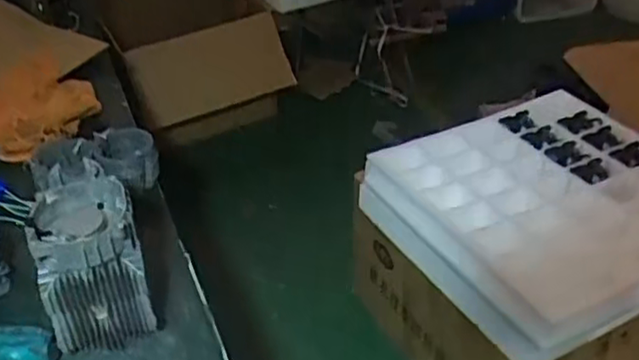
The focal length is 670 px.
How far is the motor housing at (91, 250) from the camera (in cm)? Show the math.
Edges: (79, 176), (118, 349)
Physical span: about 22.3 cm
Span in pixels = sqrt((118 - 79)^2 + (349 - 176)^2) = 177 px
Depth = focal length * physical span / span in pixels = 670 * 22.3 / 177 = 84.4 cm
